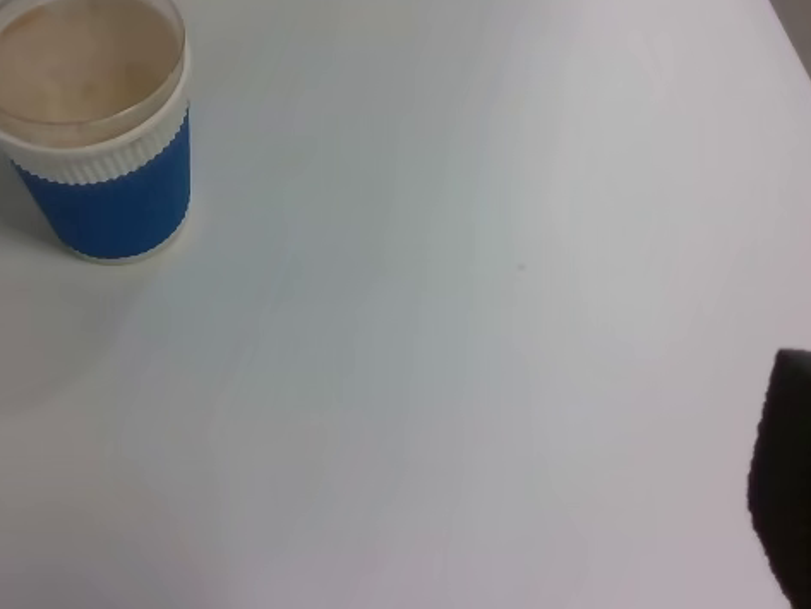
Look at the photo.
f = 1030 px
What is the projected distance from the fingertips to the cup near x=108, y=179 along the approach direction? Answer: ~22.3 cm
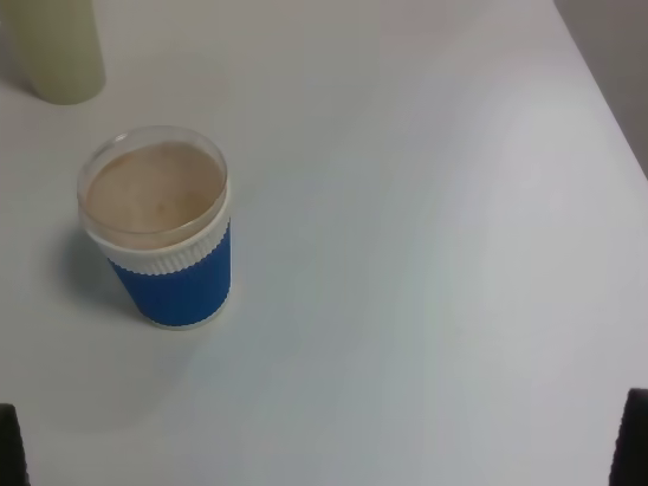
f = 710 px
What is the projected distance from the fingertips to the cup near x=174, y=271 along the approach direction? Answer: ~22.3 cm
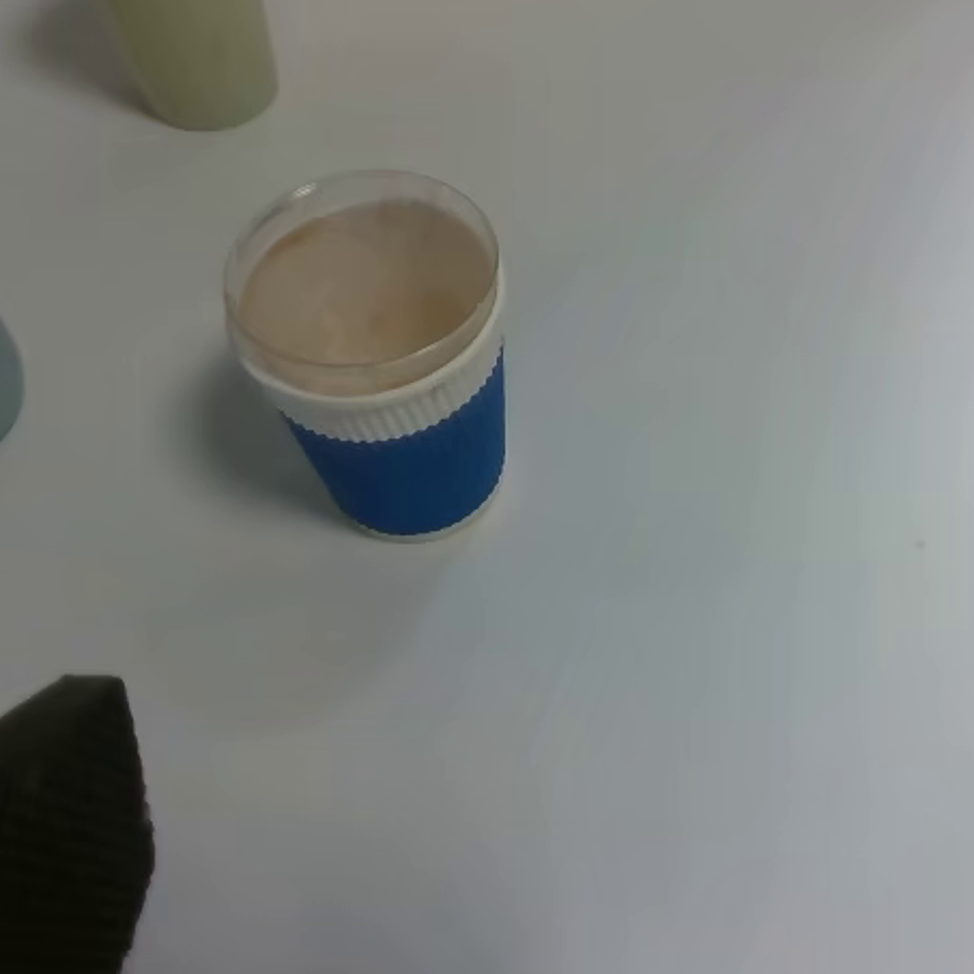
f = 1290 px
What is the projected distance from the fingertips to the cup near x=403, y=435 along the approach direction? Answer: ~22.3 cm
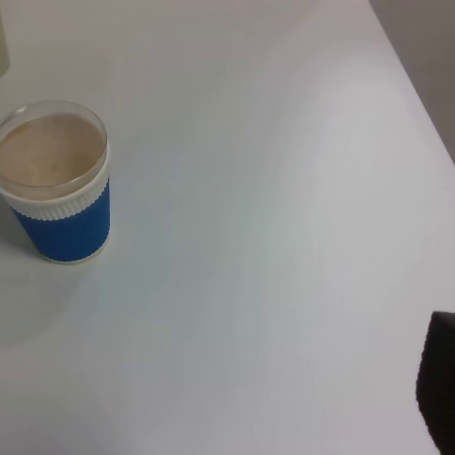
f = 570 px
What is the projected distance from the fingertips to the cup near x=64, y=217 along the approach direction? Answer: ~22.3 cm
